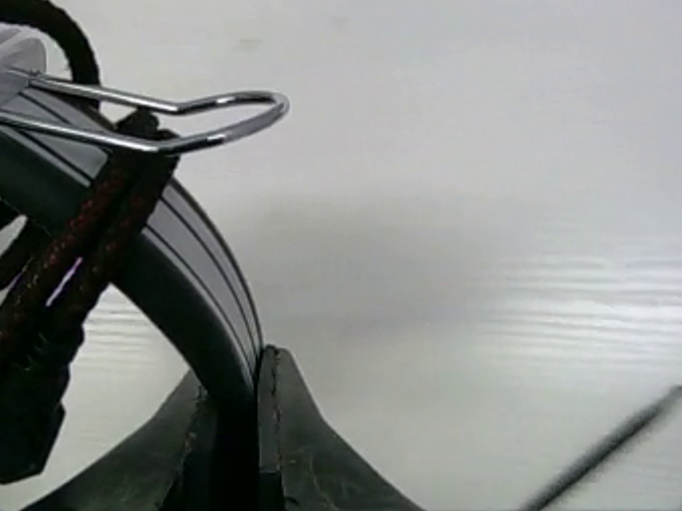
Q: Depth estimate for pixel (x=280, y=306), please. [centimetres] Round it.
A: Roughly 36 centimetres
Q: Looking at this photo, what's the depth of pixel (x=481, y=503)? [centimetres] Round it.
A: Roughly 34 centimetres
Q: Report the depth value at pixel (x=196, y=399). [centimetres] Round it.
A: Roughly 11 centimetres
Q: Taking depth into account, what's the distance between pixel (x=131, y=49) and pixel (x=481, y=503)? [centimetres] Round it.
A: Roughly 27 centimetres
Q: Next: depth of pixel (x=131, y=49) minus depth of pixel (x=1, y=417). [centimetres] Round it.
A: Roughly 28 centimetres
Q: Pixel (x=520, y=280) — depth? [centimetres] Round it.
A: Roughly 35 centimetres
Q: From the camera, how far is pixel (x=324, y=57)? [centimetres] Round it.
A: Roughly 37 centimetres
